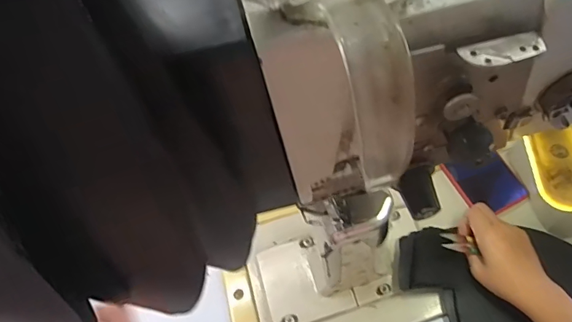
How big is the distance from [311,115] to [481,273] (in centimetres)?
37.3

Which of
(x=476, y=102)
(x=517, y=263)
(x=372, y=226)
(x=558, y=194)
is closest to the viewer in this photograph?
(x=476, y=102)

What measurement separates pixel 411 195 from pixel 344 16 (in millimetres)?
127

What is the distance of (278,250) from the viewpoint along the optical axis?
578 millimetres

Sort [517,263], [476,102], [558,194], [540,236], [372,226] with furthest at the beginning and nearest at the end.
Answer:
[540,236]
[517,263]
[372,226]
[558,194]
[476,102]

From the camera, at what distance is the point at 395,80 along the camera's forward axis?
16.2cm

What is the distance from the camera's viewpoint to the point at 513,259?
0.455 metres

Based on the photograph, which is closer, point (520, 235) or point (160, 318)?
point (520, 235)

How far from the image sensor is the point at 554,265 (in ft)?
1.729

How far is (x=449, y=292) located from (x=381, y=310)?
8.2 centimetres

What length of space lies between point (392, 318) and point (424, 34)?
42.4 centimetres

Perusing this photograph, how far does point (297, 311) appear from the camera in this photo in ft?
1.762

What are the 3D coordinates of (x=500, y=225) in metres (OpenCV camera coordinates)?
(0.238, 0.072, 0.484)

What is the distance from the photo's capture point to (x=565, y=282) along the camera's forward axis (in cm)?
51.8

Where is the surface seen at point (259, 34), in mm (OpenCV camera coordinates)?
(-8, -46, 180)

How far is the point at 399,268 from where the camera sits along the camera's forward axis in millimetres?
530

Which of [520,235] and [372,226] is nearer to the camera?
[372,226]

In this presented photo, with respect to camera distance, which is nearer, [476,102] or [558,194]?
[476,102]

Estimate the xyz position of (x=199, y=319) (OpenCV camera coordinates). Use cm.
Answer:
(-9.5, 18.3, 56.6)

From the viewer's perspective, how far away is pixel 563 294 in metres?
0.439

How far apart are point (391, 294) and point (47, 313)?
16.99 inches

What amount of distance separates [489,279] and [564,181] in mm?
235

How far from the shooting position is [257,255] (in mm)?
583
